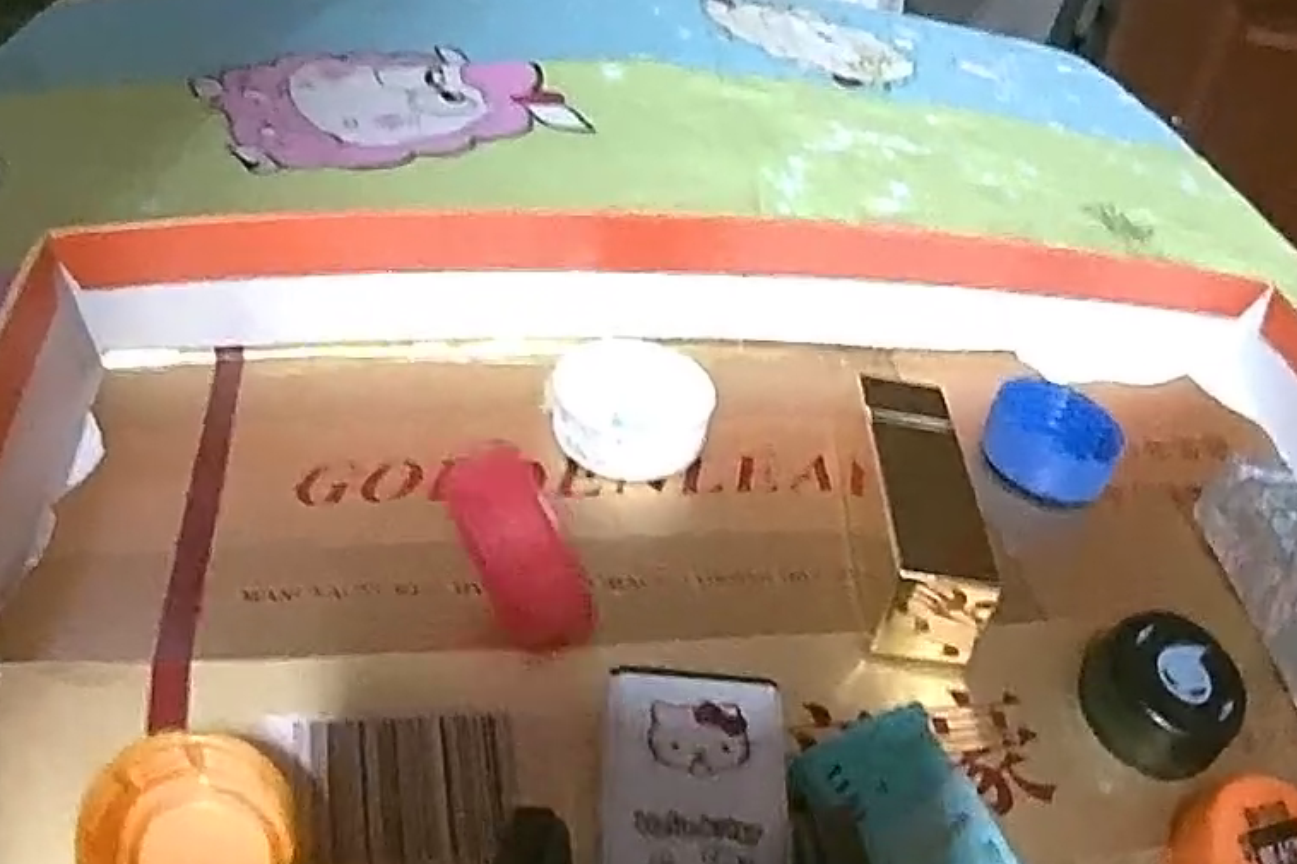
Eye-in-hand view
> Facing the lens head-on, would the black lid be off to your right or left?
left
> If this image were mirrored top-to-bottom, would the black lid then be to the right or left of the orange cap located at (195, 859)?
right
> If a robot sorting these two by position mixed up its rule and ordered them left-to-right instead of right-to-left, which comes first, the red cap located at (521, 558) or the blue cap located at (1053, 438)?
the red cap
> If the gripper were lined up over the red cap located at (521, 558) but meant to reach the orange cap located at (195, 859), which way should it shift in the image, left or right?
left
